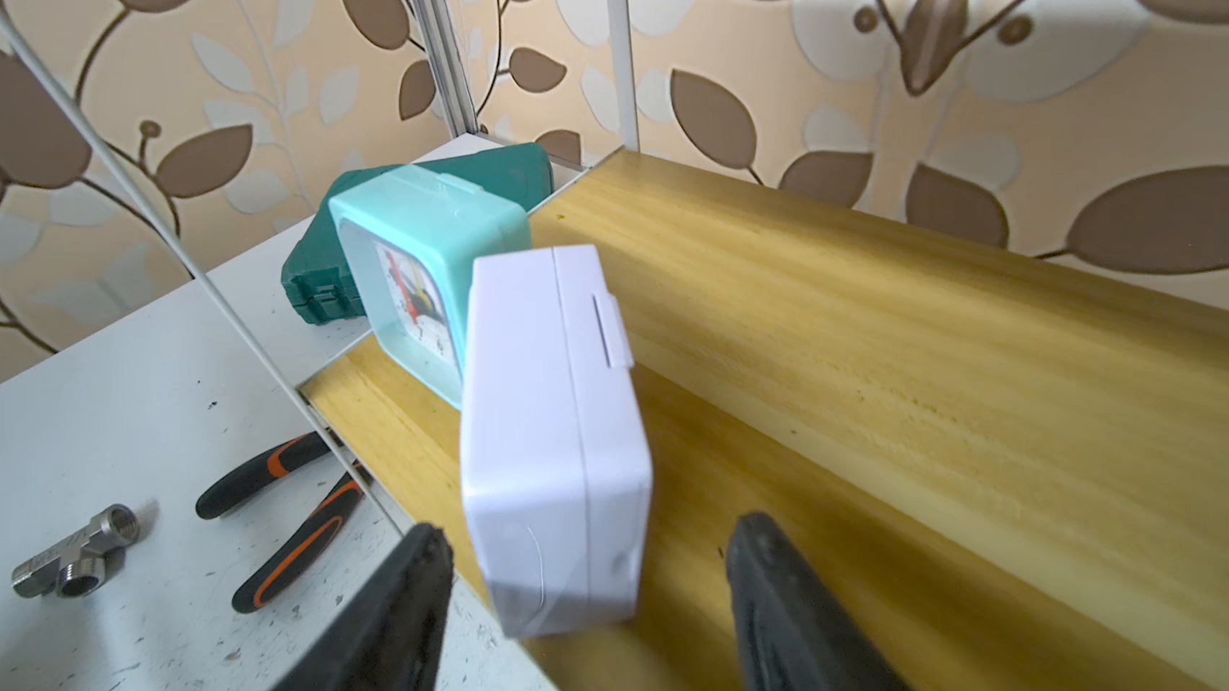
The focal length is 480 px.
Query: In the real world, how wide is the metal pipe fitting? Report lengths in meters.
Result: Around 0.037 m
Query: the depth at the lilac clock? Report lengths in meters.
Result: Around 0.084 m
Query: Tell me the distance from the viewpoint to the metal pipe fitting. Report lengths in meters.
Result: Around 0.295 m
